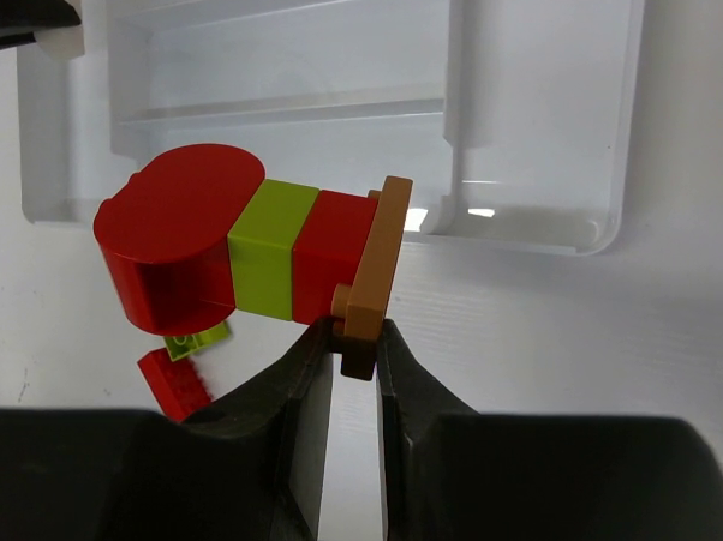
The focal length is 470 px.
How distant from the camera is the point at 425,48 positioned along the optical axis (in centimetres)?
29.7

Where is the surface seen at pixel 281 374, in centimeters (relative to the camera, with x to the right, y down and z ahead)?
(-1.6, 2.1, 9.7)

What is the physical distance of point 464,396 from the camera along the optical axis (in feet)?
1.016

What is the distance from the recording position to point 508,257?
0.291m

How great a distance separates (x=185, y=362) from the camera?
39.3cm

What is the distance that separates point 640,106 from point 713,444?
0.193m

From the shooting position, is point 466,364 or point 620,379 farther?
point 466,364

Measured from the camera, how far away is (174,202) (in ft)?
0.465

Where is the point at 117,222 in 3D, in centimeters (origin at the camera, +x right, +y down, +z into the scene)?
(-6.8, -1.3, 13.3)

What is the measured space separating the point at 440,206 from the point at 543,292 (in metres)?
0.083

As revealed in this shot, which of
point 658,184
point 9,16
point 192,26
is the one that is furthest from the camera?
point 192,26

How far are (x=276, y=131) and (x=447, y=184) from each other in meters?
0.134

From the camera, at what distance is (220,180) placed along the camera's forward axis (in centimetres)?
15.2

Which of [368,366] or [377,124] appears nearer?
[368,366]

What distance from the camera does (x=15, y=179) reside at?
18.62 inches

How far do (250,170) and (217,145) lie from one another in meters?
0.020

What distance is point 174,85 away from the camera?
0.379 meters

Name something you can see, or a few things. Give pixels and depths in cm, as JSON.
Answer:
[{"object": "rounded red brick", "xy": [171, 254], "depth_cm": 12.6}, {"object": "lime green brick", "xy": [270, 248], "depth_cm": 13.2}, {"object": "orange-brown plate", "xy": [381, 266], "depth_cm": 13.0}]
